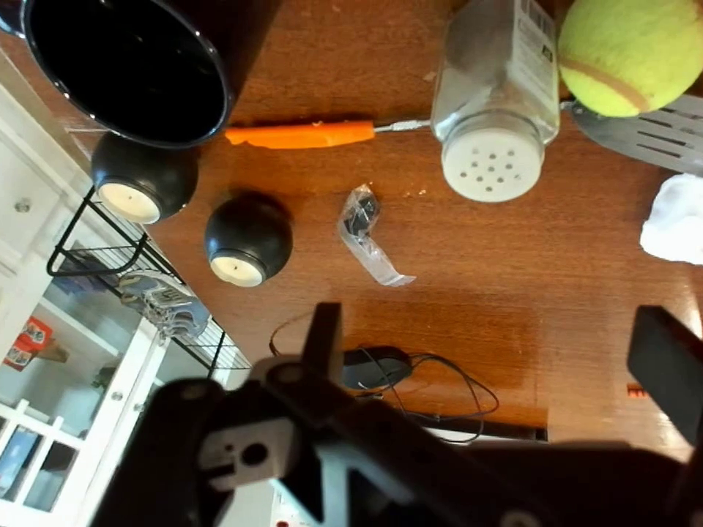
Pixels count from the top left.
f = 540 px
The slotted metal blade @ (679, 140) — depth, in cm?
29.6

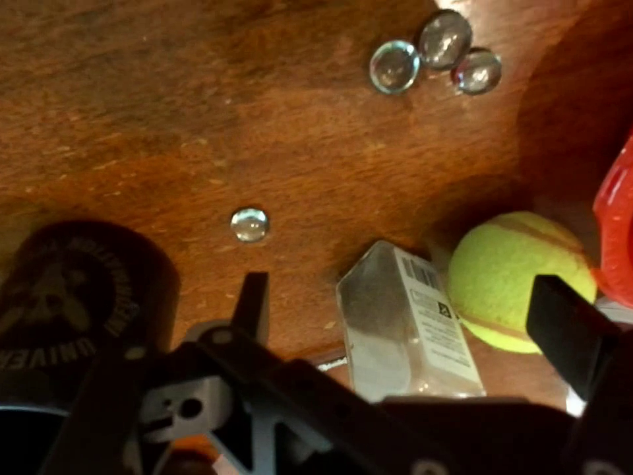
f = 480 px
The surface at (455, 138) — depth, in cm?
21.5

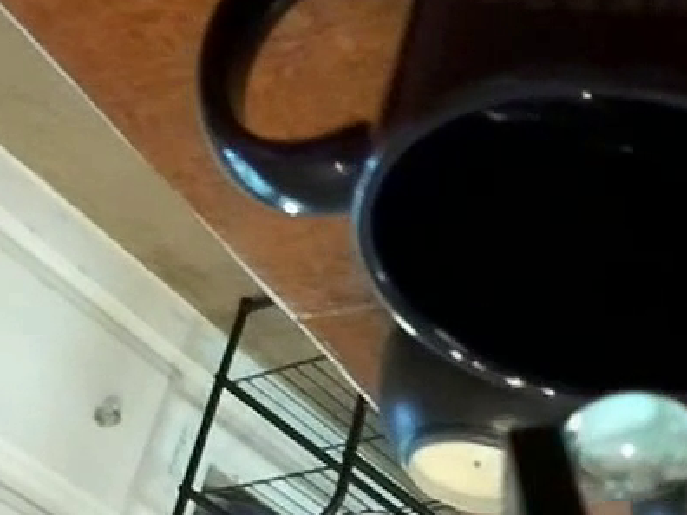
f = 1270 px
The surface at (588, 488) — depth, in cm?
16.2

